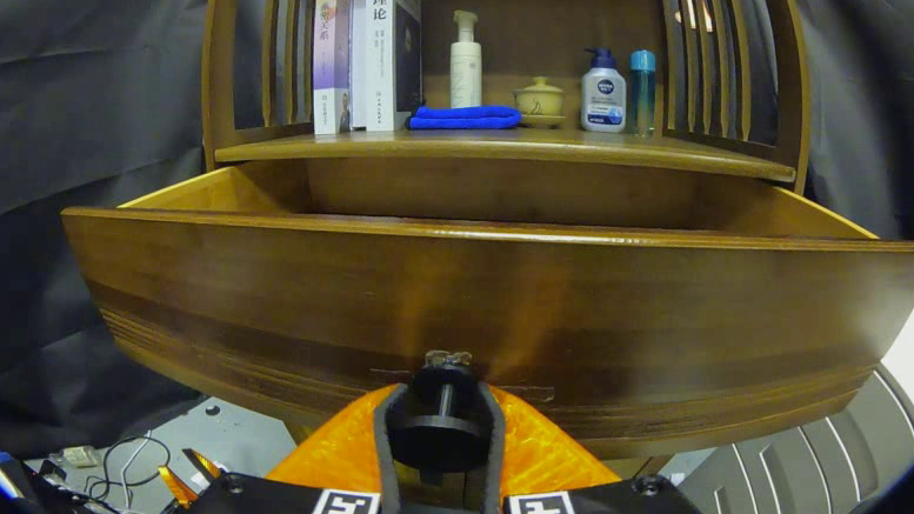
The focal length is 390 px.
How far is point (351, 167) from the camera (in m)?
0.437
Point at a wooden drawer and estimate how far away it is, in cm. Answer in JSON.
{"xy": [664, 299], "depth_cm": 12.8}
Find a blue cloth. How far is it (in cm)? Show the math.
Position in the image: (466, 117)
Edge pixels: (412, 117), (520, 117)
Apparent span = 520 - 412 = 108 px
True span ≈ 13.2 cm
Depth = focal length × true span / apparent span = 390 × 13.2 / 108 = 47.7 cm
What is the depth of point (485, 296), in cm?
13.7
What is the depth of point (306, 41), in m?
0.419
